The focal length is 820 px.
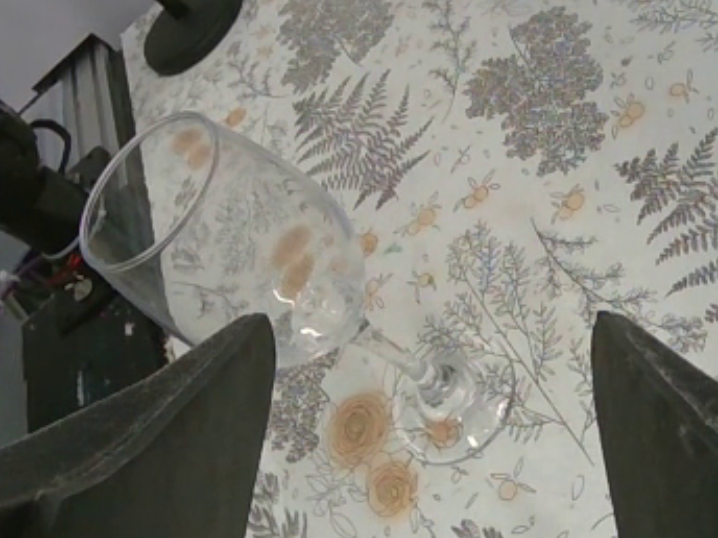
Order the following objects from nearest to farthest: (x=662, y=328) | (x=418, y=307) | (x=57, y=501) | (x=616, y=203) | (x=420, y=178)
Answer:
(x=57, y=501) → (x=662, y=328) → (x=616, y=203) → (x=418, y=307) → (x=420, y=178)

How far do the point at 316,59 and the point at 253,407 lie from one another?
0.53 m

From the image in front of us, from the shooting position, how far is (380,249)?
48.9 cm

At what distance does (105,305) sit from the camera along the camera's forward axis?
0.65 metres

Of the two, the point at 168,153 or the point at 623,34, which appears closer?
the point at 168,153

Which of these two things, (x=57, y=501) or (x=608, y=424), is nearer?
(x=57, y=501)

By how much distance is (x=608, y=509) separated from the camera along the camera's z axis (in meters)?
0.33

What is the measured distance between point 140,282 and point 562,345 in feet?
0.66

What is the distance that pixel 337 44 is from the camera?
0.63m

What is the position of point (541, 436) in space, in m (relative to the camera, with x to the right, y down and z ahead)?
(0.082, 0.075, 0.367)

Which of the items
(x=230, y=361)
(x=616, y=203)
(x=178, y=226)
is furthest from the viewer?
(x=616, y=203)

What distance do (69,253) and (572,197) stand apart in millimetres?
439

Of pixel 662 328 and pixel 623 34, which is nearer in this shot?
pixel 662 328

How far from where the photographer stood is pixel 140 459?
0.09 metres

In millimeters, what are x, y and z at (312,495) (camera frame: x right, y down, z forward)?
(-23, 116, 434)

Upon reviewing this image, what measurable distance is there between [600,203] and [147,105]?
497mm

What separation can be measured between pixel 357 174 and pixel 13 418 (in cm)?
32.9

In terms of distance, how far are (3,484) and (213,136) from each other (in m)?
0.21

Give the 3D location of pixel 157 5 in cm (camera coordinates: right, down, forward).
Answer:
(-20.8, -27.5, 86.1)

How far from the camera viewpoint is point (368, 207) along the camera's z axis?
0.51m

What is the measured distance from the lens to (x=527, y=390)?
15.07 inches

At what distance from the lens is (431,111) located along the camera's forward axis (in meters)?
0.52

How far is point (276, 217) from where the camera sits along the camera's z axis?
27.9cm
